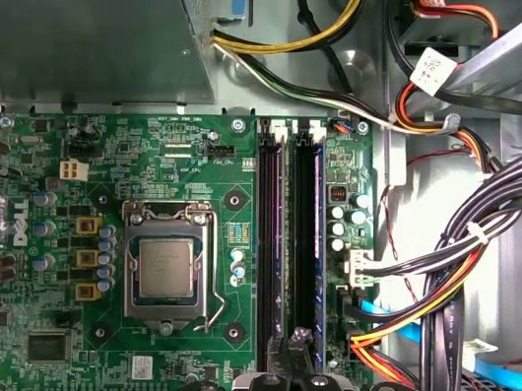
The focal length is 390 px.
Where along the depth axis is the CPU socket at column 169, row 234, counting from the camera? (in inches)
8.6in.
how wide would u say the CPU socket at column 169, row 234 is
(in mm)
47mm.
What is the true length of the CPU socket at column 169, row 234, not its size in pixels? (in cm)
6.7cm.
